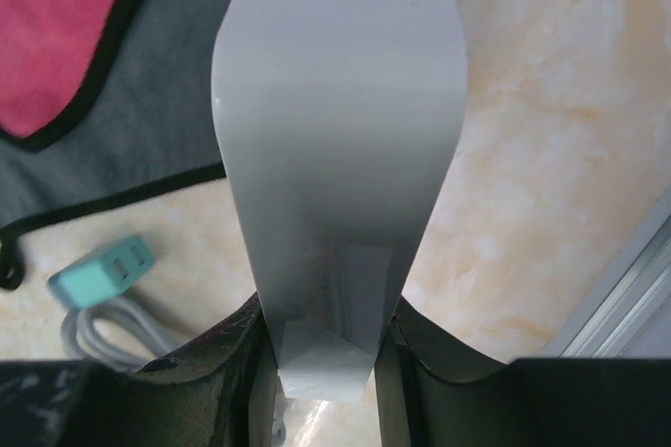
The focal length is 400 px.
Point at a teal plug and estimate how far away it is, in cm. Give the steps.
Location: (98, 278)
Edges: (90, 254), (115, 296)
Span in pixels = √((115 - 90)² + (296 - 254)²) = 49 px
True span ≈ 3.1 cm
Depth = focal length × true span / span in pixels = 400 × 3.1 / 49 = 25.3 cm
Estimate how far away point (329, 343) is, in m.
0.110
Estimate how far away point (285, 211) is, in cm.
6.7
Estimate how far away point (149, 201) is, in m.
0.258
